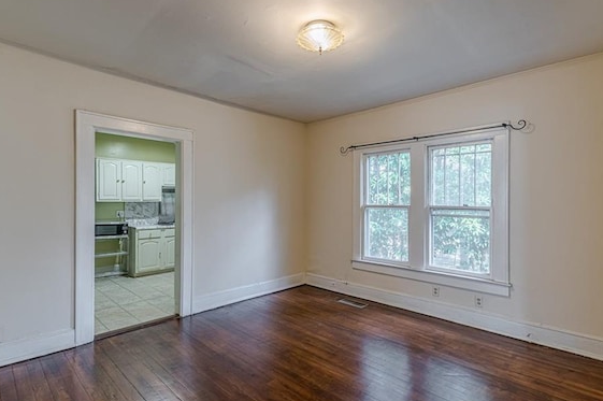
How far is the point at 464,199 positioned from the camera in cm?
363

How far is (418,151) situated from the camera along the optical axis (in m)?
3.97

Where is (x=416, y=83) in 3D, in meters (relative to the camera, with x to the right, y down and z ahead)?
(1.24, -1.26, 3.51)

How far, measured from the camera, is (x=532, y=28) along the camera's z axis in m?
2.36

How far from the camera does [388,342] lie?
3.16 m

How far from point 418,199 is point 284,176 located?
6.78 feet

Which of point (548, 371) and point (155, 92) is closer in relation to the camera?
point (548, 371)

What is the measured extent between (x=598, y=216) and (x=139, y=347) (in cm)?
424

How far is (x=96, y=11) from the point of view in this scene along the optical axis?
2297mm

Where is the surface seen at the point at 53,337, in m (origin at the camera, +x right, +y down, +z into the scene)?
(-2.18, 1.20, 3.06)

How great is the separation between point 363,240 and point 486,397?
8.38ft

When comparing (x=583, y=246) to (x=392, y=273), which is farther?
(x=392, y=273)

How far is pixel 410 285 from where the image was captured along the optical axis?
4.08m

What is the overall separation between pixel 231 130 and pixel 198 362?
279 centimetres

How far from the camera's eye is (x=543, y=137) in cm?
305

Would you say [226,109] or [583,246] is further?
[226,109]

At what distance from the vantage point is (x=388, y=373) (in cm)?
258

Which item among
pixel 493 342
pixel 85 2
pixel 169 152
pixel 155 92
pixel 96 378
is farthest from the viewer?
pixel 169 152

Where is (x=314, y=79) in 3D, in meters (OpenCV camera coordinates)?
(0.14, -1.26, 3.45)

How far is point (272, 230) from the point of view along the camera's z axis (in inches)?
196

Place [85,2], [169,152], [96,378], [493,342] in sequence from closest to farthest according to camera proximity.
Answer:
1. [85,2]
2. [96,378]
3. [493,342]
4. [169,152]

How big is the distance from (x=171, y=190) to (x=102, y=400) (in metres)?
4.98

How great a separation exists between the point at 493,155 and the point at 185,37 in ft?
10.1
